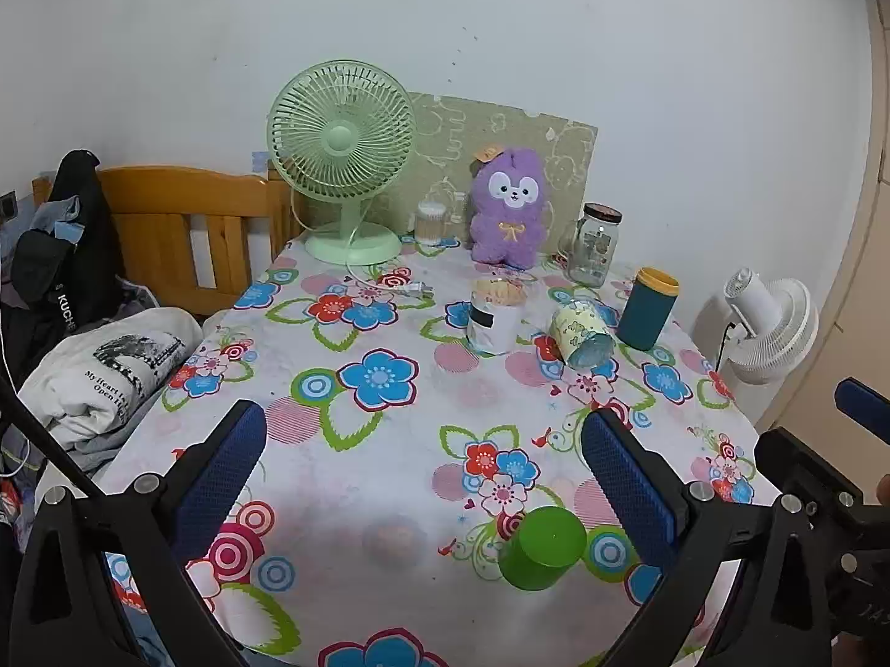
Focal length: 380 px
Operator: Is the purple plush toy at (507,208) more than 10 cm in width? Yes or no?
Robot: yes
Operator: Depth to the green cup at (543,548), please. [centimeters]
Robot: 19.2 cm
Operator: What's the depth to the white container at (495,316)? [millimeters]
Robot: 423 mm
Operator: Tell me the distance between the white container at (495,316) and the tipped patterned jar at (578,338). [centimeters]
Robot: 10.1 cm
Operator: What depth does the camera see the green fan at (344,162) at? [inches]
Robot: 19.7 in
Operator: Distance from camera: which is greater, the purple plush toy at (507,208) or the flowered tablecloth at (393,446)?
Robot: the purple plush toy
